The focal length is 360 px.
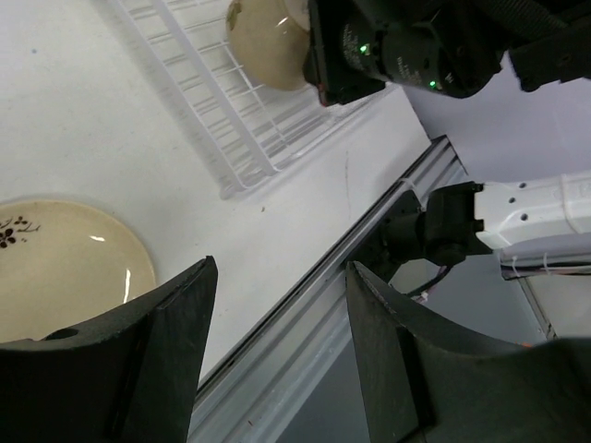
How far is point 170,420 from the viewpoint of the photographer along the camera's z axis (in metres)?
0.098

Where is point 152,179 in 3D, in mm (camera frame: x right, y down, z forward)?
(-134, -42, 343)

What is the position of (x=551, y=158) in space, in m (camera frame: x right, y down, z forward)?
(0.437, -0.111, 0.606)

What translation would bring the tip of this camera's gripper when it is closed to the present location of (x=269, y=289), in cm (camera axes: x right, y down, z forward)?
(-2.1, 5.4, 24.8)

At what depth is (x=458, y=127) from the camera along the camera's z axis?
2.206 feet

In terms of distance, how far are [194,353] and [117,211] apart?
0.787 ft

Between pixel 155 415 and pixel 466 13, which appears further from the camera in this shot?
pixel 466 13

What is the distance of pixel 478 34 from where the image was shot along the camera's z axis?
187 millimetres

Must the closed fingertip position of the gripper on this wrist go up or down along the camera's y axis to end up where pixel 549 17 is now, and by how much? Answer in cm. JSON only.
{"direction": "up", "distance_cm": 10.7}

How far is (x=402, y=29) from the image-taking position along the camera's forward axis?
0.207 meters

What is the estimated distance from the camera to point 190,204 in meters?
0.361

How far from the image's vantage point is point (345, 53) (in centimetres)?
26.1

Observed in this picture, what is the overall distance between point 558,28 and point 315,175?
0.328 metres

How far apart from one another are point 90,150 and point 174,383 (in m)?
0.280

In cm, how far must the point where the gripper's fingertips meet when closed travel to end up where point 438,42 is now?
14.4

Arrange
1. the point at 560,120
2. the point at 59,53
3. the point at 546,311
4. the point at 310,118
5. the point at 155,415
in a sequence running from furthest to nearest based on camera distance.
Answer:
the point at 546,311 → the point at 560,120 → the point at 310,118 → the point at 59,53 → the point at 155,415

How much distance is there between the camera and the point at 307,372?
1.330 feet

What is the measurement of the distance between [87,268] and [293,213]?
226 mm

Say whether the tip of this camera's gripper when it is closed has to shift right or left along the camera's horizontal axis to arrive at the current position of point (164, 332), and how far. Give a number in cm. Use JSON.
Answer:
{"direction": "left", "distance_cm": 2.8}

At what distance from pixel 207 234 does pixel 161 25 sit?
0.744 feet

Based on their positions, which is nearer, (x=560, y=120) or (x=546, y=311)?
(x=560, y=120)

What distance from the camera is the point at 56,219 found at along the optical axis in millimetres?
288

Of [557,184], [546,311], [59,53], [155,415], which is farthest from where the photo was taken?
[546,311]

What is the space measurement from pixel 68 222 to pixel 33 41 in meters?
0.159

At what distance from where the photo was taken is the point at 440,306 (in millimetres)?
575

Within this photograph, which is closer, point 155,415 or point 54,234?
point 155,415

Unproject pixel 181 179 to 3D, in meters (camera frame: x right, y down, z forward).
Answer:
(-0.112, -0.044, 0.360)
